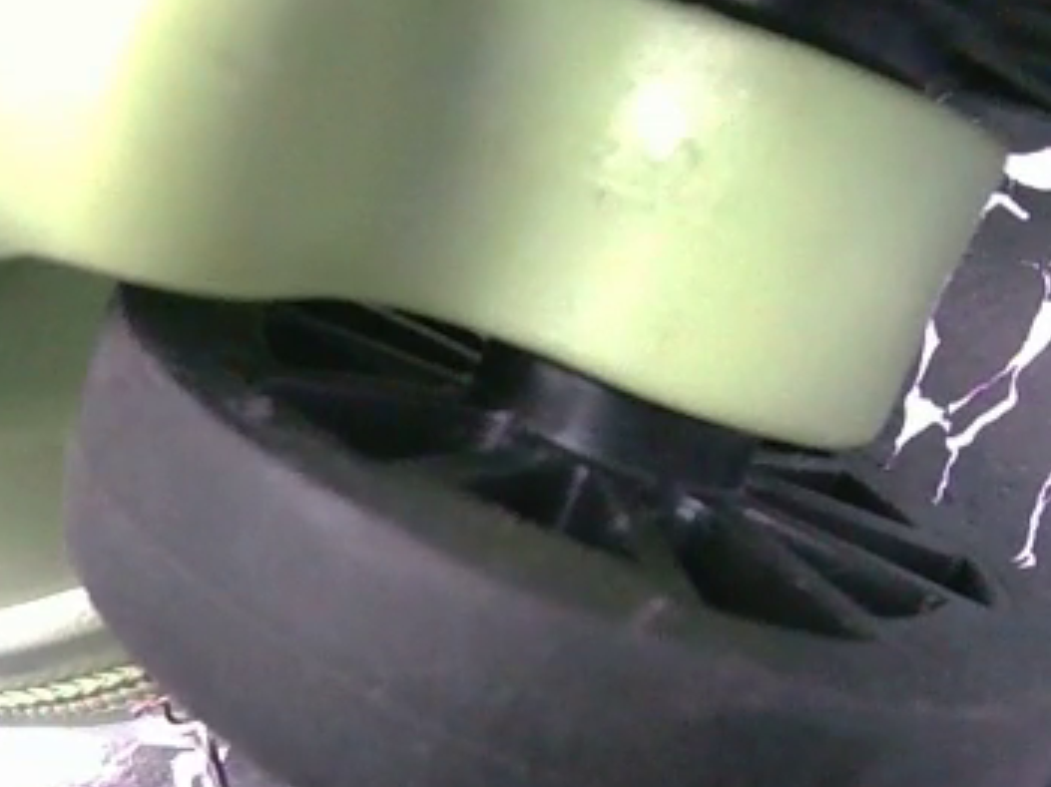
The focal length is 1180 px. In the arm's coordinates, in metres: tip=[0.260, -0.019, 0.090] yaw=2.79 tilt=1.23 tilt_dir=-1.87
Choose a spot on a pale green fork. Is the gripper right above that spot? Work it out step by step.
Pale green fork: at (387, 73)
Going straight down, the gripper lands at: (444, 686)
Error right in the image: about 0.014 m, ignoring height (the point only appears left of the landing spot because of the viewpoint)
Error up in the image: about 0.013 m
Image right, in the arm's axes = (cos(yaw), sin(yaw)) = (cos(2.79), sin(2.79)) = (-0.939, 0.344)
Image up, in the arm's axes = (-sin(yaw), cos(yaw)) = (-0.344, -0.939)
Move = error right * image right + error up * image up = 0.014 * (-0.939, 0.344) + 0.013 * (-0.344, -0.939) = (-0.018, -0.007) m
New position = tip + move = (0.260, -0.019) + (-0.018, -0.007) = (0.242, -0.026) m
Distance to move = sqrt((-0.018)^2 + (-0.007)^2) = 0.019 m
Lined up (within 0.02 m)? 0.019 < 0.02, so yes
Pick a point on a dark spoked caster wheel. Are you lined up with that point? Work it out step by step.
Dark spoked caster wheel: at (507, 641)
Going straight down, the gripper lands at: (444, 686)
Error right in the image: about 0.020 m
Error up in the image: about -0.018 m, ignoring height (the point only appears above the landing spot because of the viewpoint)
Image right, in the arm's axes = (cos(yaw), sin(yaw)) = (cos(2.79), sin(2.79)) = (-0.939, 0.344)
Image up, in the arm's axes = (-sin(yaw), cos(yaw)) = (-0.344, -0.939)
Move = error right * image right + error up * image up = 0.020 * (-0.939, 0.344) + (-0.018) * (-0.344, -0.939) = (-0.013, 0.024) m
New position = tip + move = (0.260, -0.019) + (-0.013, 0.024) = (0.247, 0.005) m
Distance to move = sqrt((-0.013)^2 + 0.024^2) = 0.027 m
Lined up (within 0.02 m)? 0.027 >= 0.02, so no
